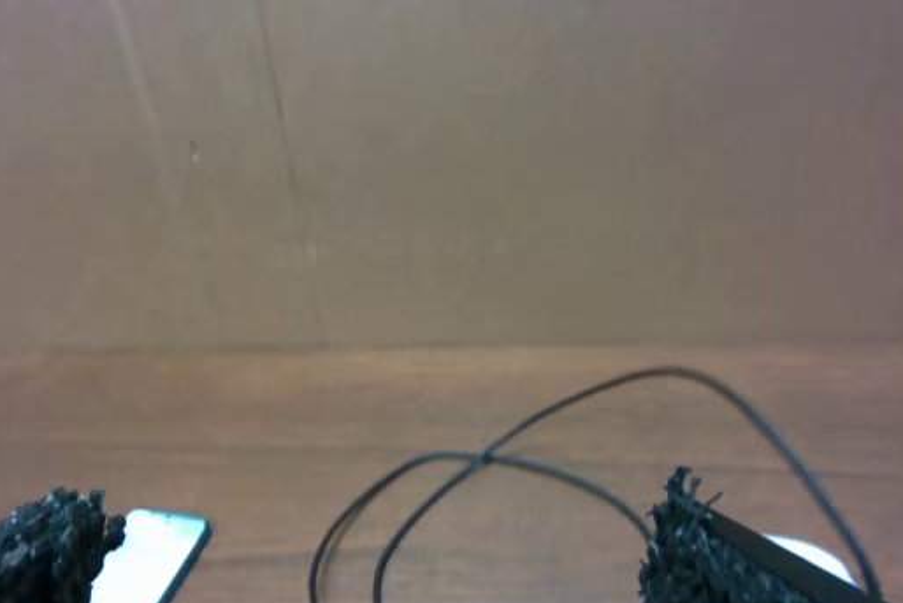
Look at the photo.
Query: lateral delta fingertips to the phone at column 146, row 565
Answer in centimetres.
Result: left 16.8 centimetres
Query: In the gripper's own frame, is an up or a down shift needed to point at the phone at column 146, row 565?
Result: down
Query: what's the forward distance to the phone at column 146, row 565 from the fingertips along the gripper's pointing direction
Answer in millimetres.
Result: approximately 219 millimetres
